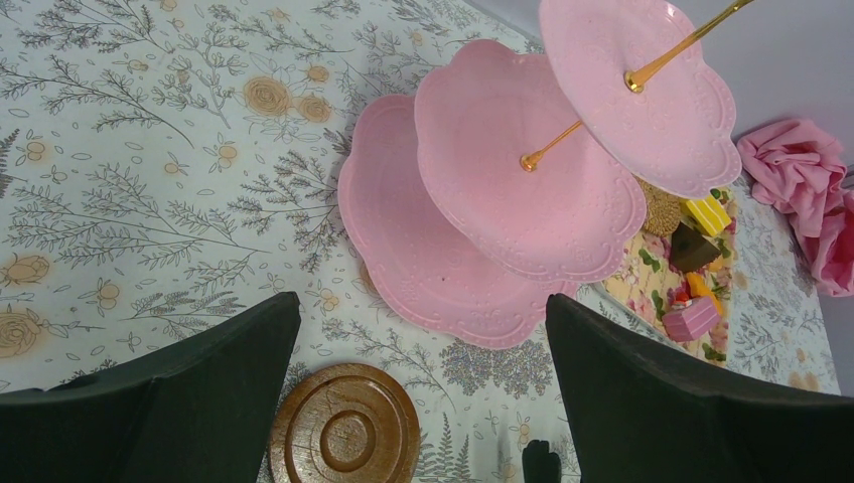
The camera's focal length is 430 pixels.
where is the pink cake slice relative to the camera? answer as x, y, z in inches, using x right, y down, z forward.
=> (11.4, 3.3, 18.9)
